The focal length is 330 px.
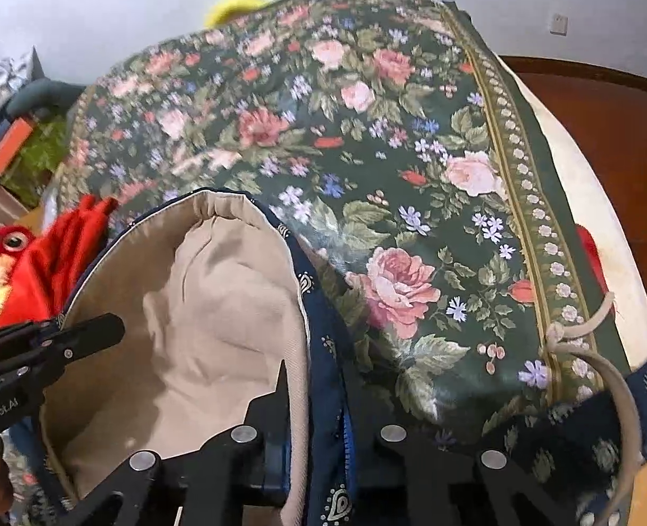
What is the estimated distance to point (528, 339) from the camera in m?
0.161

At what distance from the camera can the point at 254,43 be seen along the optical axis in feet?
1.346

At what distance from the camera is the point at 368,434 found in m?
0.074

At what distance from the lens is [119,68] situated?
462 mm

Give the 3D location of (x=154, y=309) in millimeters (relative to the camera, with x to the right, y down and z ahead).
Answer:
(-104, 27, 181)

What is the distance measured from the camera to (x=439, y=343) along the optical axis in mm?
169

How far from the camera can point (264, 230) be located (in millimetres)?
155

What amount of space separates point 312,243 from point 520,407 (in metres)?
0.161

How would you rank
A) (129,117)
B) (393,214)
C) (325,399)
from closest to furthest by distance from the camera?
(325,399), (393,214), (129,117)

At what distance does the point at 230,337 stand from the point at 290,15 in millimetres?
490

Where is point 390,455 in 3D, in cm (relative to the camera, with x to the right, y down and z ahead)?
(1.6, 4.6, 6.7)

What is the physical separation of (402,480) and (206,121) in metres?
0.411

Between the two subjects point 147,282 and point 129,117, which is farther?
point 129,117

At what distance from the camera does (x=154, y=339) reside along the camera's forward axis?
0.179 m

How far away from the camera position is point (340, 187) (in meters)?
0.231

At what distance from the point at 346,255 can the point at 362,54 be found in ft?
0.831

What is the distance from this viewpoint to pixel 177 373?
17.4 cm

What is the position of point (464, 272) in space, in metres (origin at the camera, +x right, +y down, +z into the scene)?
(0.091, 0.005, 0.198)

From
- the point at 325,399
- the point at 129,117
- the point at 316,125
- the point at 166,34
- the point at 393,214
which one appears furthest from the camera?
the point at 166,34

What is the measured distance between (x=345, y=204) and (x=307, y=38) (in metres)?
0.251

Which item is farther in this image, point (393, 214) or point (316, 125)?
point (316, 125)

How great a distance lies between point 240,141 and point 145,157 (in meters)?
0.227

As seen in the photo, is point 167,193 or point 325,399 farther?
point 167,193
